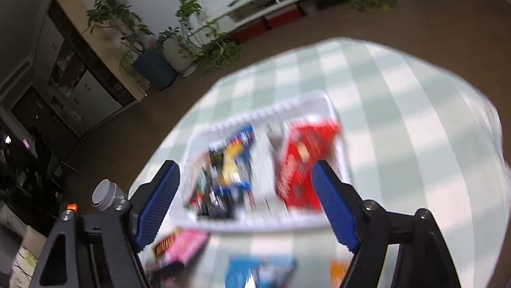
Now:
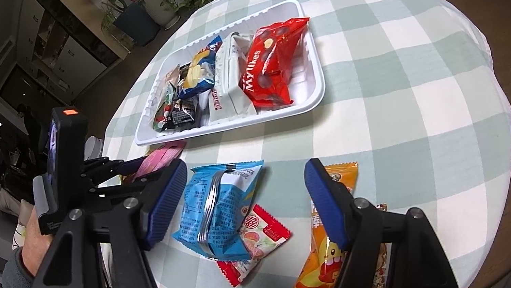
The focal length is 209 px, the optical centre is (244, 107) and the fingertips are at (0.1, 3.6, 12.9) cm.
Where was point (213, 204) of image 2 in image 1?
out of view
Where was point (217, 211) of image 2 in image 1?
out of view
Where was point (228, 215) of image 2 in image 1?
out of view
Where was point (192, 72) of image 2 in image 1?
[229, 172]
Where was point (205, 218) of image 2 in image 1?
out of view
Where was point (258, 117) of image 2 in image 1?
[291, 224]
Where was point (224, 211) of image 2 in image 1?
out of view
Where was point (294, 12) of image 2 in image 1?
[324, 109]
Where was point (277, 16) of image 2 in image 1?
[307, 110]
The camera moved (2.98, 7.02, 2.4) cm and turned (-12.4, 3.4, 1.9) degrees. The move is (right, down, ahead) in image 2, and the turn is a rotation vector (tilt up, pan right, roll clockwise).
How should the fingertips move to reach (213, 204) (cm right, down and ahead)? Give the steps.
Match in image 1: out of view, so can't triangulate
Depth ~ 15.7 cm
Right of the camera ~ -2.5 cm
Down from the camera ~ 7.9 cm
From the fingertips = (right, down, depth) - fingertips = (-2.5, 7.9, 15.7) - (0.1, 3.6, 12.9) = (-2.6, 4.3, 2.8) cm
Between the fingers? no
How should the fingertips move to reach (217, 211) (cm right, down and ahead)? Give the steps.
Match in image 1: out of view, so can't triangulate
Depth ~ 15.4 cm
Right of the camera ~ -2.2 cm
Down from the camera ~ 8.4 cm
From the fingertips = (right, down, depth) - fingertips = (-2.2, 8.4, 15.4) - (0.1, 3.6, 12.9) = (-2.3, 4.8, 2.5) cm
Between the fingers? no
